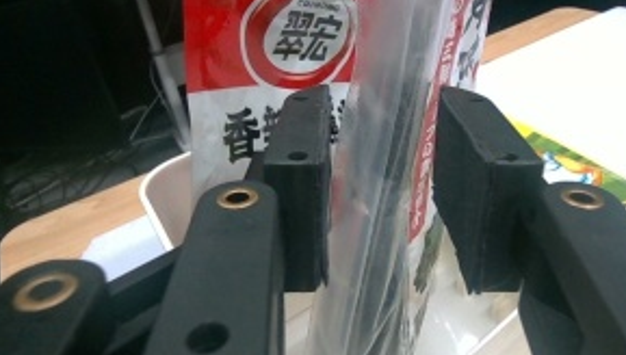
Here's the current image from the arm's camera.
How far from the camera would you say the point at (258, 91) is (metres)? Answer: 0.246 m
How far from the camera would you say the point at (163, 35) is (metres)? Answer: 1.752 m
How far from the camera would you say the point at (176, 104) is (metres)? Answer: 1.717 m
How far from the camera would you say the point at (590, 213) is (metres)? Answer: 0.069 m
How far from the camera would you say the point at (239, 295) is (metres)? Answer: 0.060 m
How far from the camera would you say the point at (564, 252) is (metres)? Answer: 0.065 m
